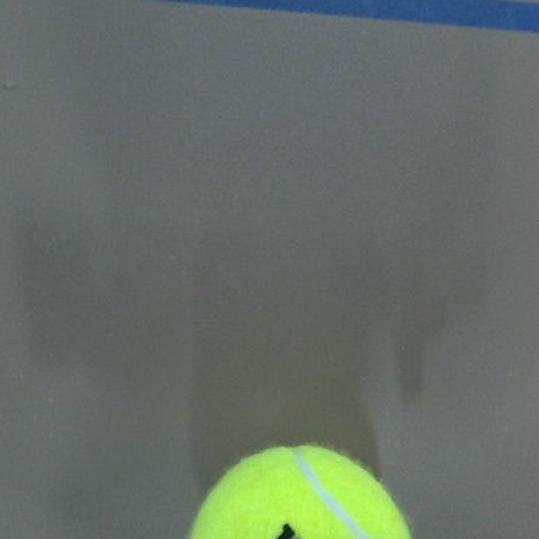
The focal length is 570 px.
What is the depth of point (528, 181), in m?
0.201
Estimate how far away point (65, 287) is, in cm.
20.2
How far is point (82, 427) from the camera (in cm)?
20.6
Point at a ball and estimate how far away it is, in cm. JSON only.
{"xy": [301, 497], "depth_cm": 15.8}
